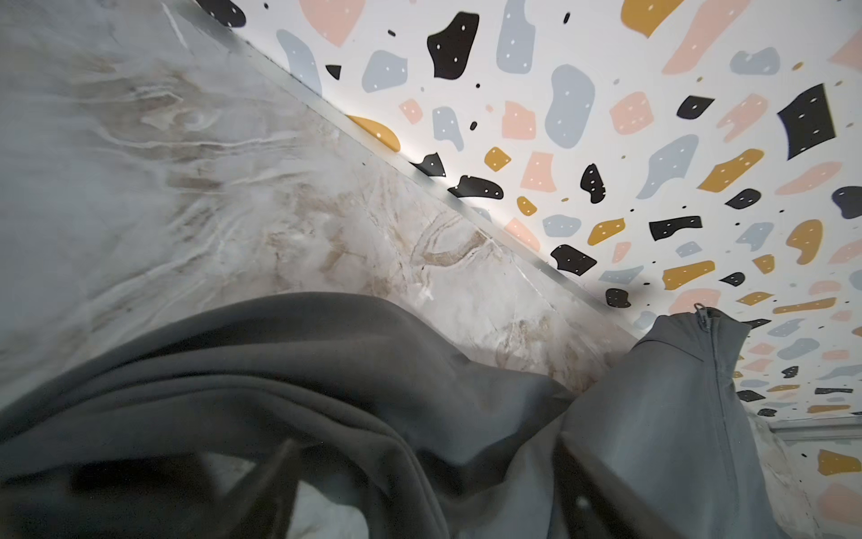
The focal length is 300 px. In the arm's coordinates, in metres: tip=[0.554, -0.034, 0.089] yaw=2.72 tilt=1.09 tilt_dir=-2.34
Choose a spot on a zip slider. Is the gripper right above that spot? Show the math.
Zip slider: pixel (705, 320)
Spot straight below the gripper: (341, 463)
Offset right in the picture ≈ 0.268 m
Offset up in the picture ≈ 0.096 m
Picture right, in the arm's axes = (cos(yaw), sin(yaw)) = (cos(2.72), sin(2.72)) = (-0.912, 0.409)
Picture up, in the arm's axes = (-sin(yaw), cos(yaw)) = (-0.409, -0.912)
Move = offset right × picture right + offset up × picture up = 0.268 × (-0.912, 0.409) + 0.096 × (-0.409, -0.912) = (-0.284, 0.022) m
New position = tip + move = (0.554, -0.034) + (-0.284, 0.022) = (0.270, -0.012) m
Distance to move = √((-0.284)² + 0.022²) = 0.285 m
Lined up (within 0.02 m)? 0.285 ≥ 0.02, so no
